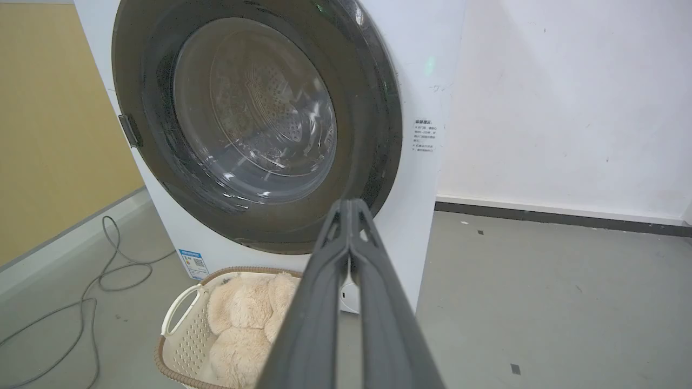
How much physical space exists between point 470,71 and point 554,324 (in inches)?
26.96

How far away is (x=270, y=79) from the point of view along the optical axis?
0.427 m

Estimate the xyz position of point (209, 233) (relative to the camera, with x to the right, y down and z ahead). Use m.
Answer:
(-0.307, 0.091, 0.599)

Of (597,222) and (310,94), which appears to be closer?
(310,94)

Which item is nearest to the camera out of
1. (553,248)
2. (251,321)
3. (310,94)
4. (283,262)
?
(310,94)

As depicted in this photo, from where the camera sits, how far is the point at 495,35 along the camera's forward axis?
0.680 metres

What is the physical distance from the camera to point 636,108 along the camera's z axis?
26.84 inches

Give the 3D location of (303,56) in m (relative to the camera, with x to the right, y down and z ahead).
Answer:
(-0.060, -0.198, 0.381)

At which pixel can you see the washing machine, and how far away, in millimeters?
(427, 81), 335 millimeters

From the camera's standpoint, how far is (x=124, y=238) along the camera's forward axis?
37.39 inches

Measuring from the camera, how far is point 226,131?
1.663 feet

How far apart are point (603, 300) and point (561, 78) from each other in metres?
0.595

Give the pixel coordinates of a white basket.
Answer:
(179, 310)

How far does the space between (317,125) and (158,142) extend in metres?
0.292

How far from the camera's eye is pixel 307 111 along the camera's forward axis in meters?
0.442

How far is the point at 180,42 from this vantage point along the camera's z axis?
39.6cm

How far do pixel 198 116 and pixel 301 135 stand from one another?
0.202 meters

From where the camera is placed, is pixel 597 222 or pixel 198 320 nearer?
pixel 198 320

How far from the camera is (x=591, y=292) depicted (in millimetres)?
675
